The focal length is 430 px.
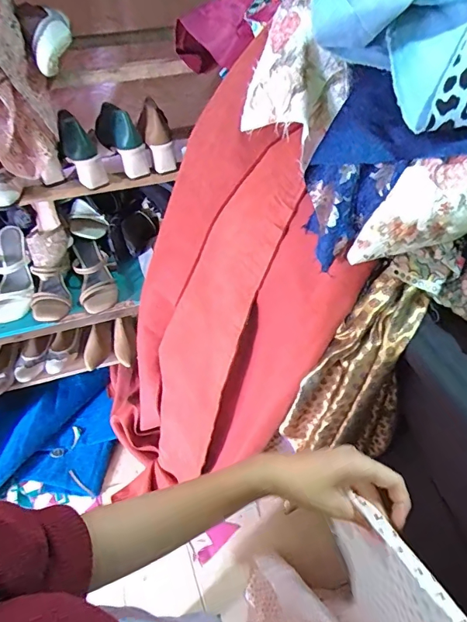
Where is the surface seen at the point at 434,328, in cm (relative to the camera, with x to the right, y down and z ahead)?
(29.0, 2.5, 62.6)

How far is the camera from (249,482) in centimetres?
38.6

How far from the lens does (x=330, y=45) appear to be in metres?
0.49

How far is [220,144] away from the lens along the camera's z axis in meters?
0.68

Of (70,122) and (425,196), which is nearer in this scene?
(425,196)

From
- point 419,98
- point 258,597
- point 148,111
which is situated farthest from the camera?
point 258,597

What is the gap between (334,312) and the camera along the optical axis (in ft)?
2.30

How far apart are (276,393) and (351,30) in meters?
0.58

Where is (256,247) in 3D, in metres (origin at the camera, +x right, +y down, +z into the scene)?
(0.036, -0.100, 0.686)

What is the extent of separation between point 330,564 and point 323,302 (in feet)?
2.48

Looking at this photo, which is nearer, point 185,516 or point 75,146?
point 185,516

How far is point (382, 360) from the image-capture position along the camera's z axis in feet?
2.08

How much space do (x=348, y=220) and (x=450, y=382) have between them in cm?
27.3

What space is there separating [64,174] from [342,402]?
712 mm

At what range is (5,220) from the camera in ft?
3.33

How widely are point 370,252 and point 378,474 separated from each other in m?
0.31

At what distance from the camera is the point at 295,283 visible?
70.1 cm

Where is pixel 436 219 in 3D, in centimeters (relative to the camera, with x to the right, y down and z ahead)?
(25.3, -11.4, 53.9)

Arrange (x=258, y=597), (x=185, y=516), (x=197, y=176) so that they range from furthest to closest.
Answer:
(x=258, y=597), (x=197, y=176), (x=185, y=516)

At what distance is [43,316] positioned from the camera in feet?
3.16

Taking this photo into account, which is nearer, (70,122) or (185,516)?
(185,516)

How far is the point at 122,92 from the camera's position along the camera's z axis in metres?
1.14

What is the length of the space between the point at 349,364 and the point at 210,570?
2.703 feet
